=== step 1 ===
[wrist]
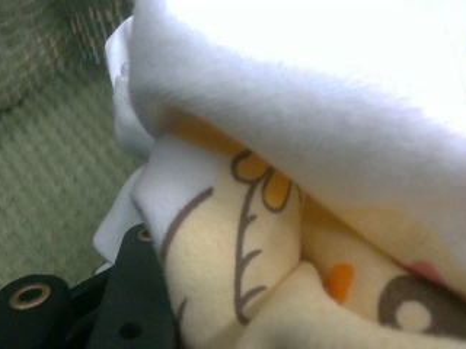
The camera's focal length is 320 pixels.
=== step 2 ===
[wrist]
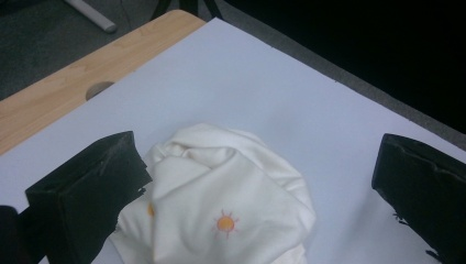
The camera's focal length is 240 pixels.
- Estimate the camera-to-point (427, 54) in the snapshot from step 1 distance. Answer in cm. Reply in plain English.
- Depth: 39.4 cm.
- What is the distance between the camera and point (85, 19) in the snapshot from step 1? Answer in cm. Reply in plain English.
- It's about 28.2 cm away.
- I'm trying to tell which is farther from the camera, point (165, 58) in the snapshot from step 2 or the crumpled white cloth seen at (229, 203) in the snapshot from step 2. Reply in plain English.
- Point (165, 58) in the snapshot from step 2 is farther.
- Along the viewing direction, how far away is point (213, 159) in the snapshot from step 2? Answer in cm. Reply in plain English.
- I'd estimate 23.8 cm.
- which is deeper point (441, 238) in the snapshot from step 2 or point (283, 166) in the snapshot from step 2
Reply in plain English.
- Point (283, 166) in the snapshot from step 2, it's more distant.
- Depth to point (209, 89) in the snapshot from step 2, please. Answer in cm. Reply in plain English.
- Somewhere near 34.0 cm.
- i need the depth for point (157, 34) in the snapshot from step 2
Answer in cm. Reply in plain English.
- It's about 41.9 cm away.
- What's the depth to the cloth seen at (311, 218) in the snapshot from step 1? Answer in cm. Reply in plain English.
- Around 7.1 cm.
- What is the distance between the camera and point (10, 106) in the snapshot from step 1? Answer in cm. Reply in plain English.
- Roughly 28.5 cm.
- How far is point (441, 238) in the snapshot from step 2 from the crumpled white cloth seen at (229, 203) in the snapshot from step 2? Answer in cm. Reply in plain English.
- Just about 15.9 cm.
